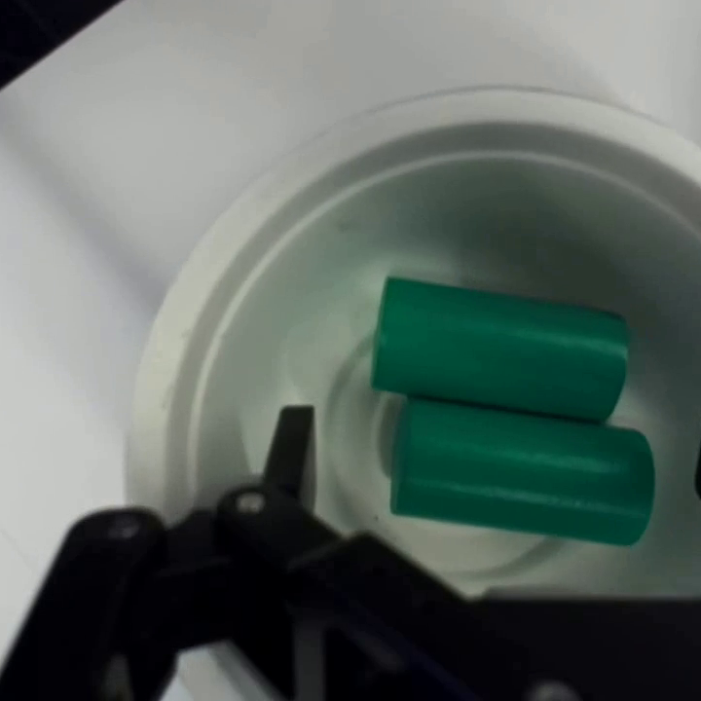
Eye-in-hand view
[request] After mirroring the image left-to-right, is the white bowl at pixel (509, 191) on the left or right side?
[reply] left
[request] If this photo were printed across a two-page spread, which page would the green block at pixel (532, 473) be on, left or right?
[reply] right
